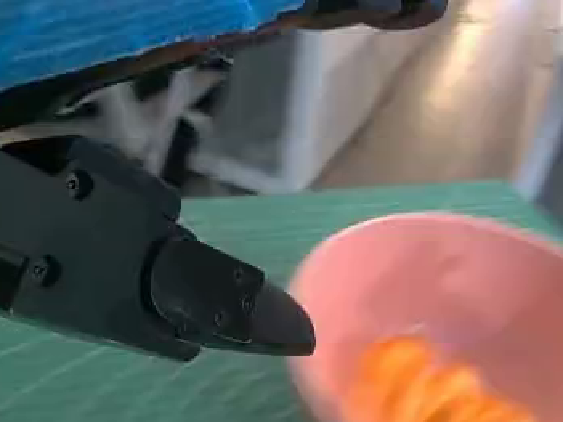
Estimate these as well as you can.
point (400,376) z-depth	30.1 cm
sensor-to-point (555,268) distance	34.2 cm
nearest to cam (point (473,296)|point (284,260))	Point (473,296)
